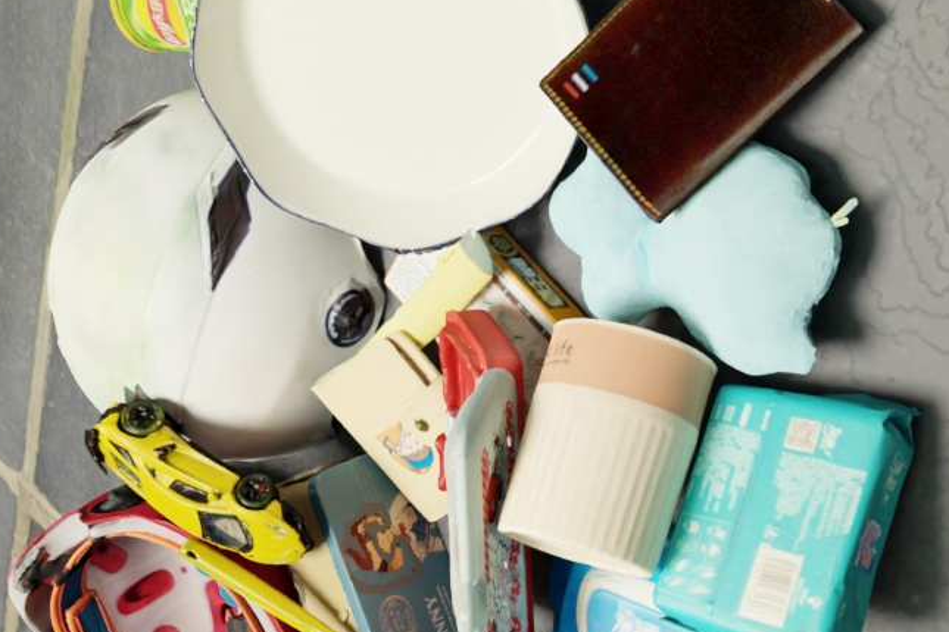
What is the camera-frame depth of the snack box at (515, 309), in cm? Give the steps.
Edge pixels: (388, 261), (541, 367)
True size across the line of sight ≈ 10.5 cm
Size in pixels = √((541 − 388)² + (367 − 261)²) = 186 px
Focal length ≈ 1350 px
Distance from the camera = focal length × true size / size in pixels = 1350 × 10.5 / 186 = 76.2 cm
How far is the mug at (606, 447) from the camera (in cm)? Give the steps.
Edge pixels: (641, 326), (574, 561)
True size across the line of sight ≈ 12.0 cm
Size in pixels = √((641 − 574)² + (561 − 326)²) = 244 px
Distance from the camera = focal length × true size / size in pixels = 1350 × 12.0 / 244 = 66.4 cm
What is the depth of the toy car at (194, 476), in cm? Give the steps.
Edge pixels: (99, 421), (304, 553)
True size across the line of sight ≈ 14.7 cm
Size in pixels = √((304 − 99)² + (553 − 421)²) = 244 px
Distance from the camera = focal length × true size / size in pixels = 1350 × 14.7 / 244 = 81.3 cm
